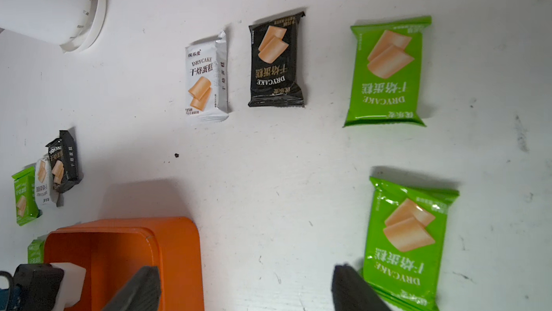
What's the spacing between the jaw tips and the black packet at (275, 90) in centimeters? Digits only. 16.2
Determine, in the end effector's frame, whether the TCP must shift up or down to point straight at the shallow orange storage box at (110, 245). down
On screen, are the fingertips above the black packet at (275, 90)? No.
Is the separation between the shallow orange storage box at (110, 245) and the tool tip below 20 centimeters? No.
